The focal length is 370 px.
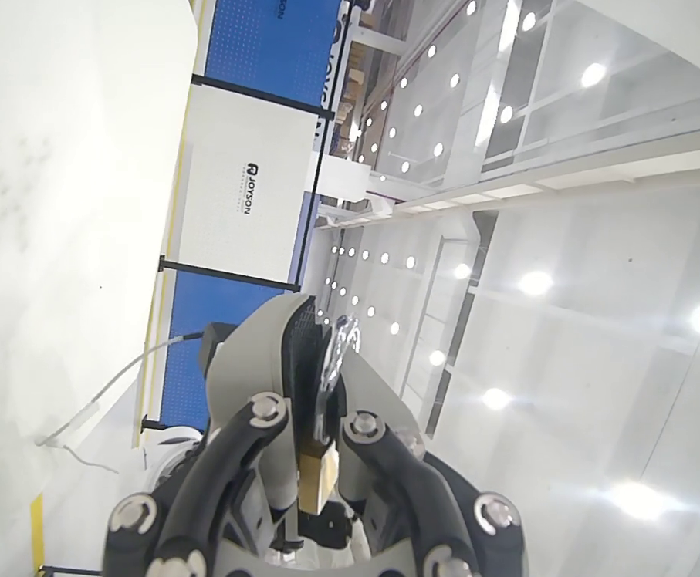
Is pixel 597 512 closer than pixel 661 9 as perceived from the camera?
No

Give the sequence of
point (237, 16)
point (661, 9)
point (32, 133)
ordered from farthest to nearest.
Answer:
1. point (661, 9)
2. point (237, 16)
3. point (32, 133)

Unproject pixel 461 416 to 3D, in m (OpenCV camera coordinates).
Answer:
(2.374, 2.690, 7.686)

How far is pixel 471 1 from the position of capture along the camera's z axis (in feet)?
26.752

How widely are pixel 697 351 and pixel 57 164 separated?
6577 millimetres

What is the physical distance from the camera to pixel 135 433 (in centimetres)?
300.0

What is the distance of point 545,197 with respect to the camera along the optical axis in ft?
22.277

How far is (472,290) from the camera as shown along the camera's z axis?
26.678 ft

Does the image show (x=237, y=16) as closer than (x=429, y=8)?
Yes

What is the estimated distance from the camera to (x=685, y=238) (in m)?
4.995

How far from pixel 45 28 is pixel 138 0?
0.544ft

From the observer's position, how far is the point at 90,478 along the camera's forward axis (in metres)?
2.125

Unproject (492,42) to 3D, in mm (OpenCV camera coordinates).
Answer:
(2692, -4661, 7543)

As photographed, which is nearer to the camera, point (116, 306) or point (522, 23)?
point (116, 306)

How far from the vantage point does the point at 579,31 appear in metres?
6.215

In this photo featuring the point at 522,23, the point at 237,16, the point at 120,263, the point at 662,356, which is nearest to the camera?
the point at 120,263

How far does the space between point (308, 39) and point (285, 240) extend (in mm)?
1471

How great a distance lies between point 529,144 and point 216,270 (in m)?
6.056

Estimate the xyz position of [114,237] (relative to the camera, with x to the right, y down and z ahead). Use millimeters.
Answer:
(-272, -61, 414)

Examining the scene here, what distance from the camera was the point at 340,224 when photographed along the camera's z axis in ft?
35.404

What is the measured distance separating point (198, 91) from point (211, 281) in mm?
1406

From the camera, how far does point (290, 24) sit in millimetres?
2832

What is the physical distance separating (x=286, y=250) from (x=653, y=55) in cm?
582.3
